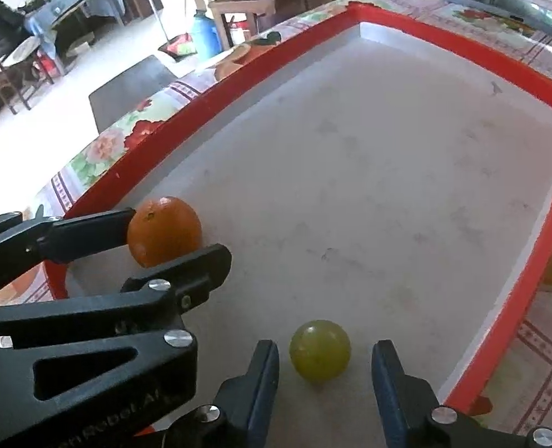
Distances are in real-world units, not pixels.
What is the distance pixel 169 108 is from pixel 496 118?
0.757 feet

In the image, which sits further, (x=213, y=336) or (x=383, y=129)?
(x=383, y=129)

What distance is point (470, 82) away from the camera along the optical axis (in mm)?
205

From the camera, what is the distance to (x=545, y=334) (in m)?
0.112

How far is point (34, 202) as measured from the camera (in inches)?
8.89

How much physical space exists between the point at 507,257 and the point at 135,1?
3.795m

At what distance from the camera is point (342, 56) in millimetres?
245

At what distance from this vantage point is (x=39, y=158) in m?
1.812

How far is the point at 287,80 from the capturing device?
0.236 metres

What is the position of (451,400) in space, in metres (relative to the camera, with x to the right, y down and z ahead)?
(0.057, 0.058, 0.091)

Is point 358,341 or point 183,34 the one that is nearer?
point 358,341

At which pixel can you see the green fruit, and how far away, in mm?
[319,349], 112 mm

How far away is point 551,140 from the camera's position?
0.540ft

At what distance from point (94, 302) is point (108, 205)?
0.397 ft

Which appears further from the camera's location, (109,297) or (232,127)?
(232,127)

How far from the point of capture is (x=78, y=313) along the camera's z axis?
7.7cm

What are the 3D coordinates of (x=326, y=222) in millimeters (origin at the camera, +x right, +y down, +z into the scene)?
(24, -1, 163)

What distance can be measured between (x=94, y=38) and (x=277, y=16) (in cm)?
293.7
